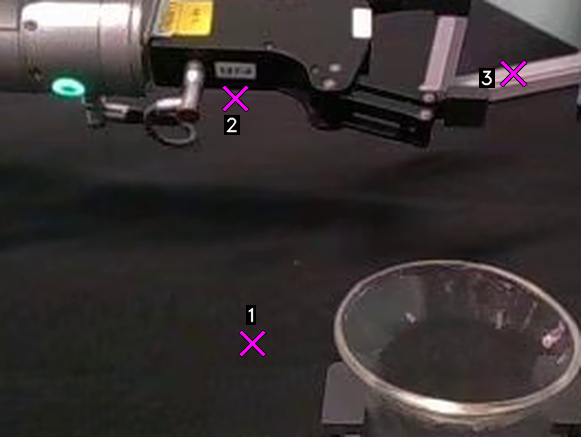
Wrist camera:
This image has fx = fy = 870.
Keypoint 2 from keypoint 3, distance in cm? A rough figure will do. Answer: About 21 cm
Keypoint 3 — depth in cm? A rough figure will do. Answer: About 62 cm
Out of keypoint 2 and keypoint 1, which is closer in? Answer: Keypoint 1
